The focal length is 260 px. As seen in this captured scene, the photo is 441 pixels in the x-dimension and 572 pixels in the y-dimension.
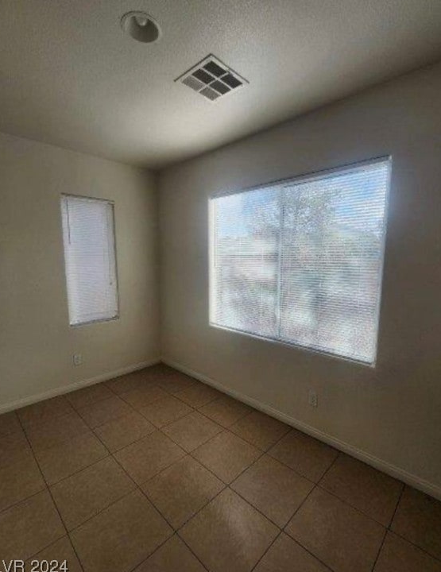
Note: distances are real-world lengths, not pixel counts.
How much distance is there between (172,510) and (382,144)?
105 inches

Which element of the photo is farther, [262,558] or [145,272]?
[145,272]

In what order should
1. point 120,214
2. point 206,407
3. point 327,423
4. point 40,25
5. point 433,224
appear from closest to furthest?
point 40,25
point 433,224
point 327,423
point 206,407
point 120,214

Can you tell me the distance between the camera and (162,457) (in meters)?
2.01

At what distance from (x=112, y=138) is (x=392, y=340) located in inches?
116

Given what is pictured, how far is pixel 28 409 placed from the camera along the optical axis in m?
2.63

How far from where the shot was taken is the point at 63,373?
292 centimetres

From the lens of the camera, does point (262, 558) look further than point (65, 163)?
No

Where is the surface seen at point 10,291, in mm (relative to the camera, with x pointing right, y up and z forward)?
(-2004, -46, 2493)

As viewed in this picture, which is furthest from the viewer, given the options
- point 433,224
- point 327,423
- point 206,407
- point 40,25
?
point 206,407

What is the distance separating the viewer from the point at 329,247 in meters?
2.01

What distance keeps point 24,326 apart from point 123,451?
158 cm

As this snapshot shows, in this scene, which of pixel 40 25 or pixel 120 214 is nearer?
pixel 40 25

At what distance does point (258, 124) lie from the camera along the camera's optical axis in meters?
2.20

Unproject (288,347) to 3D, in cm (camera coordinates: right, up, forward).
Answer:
(61, -54, 230)

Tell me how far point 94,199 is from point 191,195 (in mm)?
1115

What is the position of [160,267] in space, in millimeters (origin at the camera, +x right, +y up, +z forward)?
(-855, 269, 3668)

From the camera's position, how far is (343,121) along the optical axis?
184 cm

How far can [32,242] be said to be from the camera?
2.58 meters

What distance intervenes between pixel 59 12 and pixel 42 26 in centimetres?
15

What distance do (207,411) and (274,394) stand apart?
0.69 m

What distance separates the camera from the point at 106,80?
1634 mm

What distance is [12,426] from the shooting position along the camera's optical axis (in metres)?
2.36
